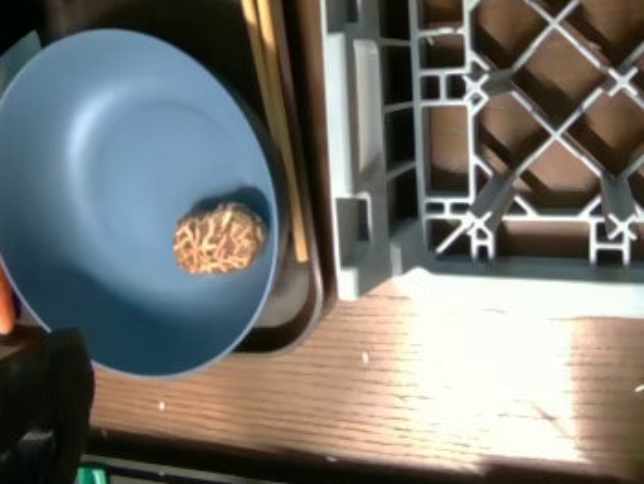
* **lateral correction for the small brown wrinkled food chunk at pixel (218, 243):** Left.
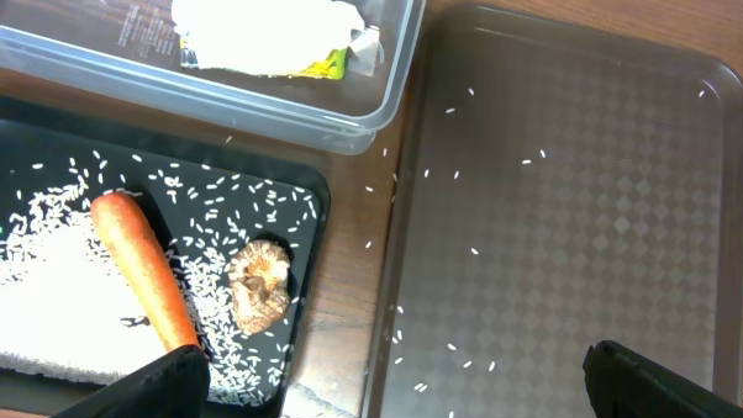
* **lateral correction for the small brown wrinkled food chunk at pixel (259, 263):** Left.
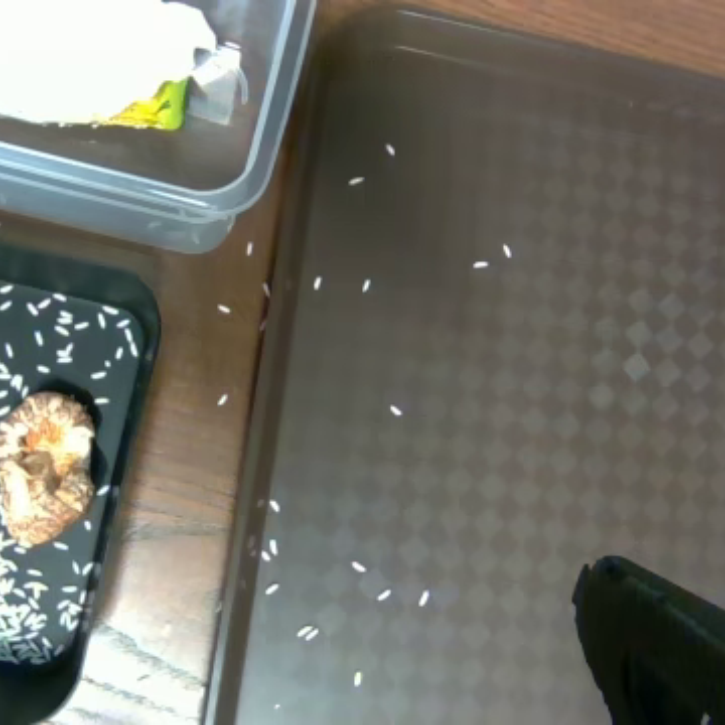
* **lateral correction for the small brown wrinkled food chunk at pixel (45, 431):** Left.
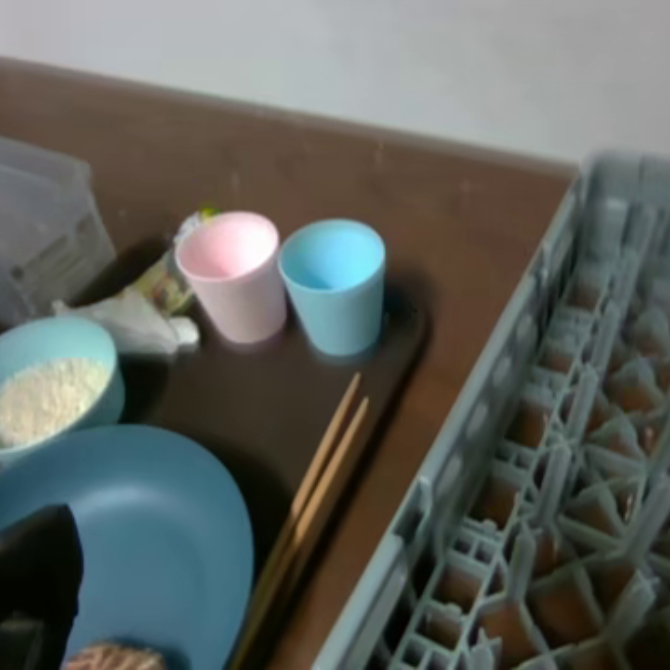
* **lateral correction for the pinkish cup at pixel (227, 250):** Left.
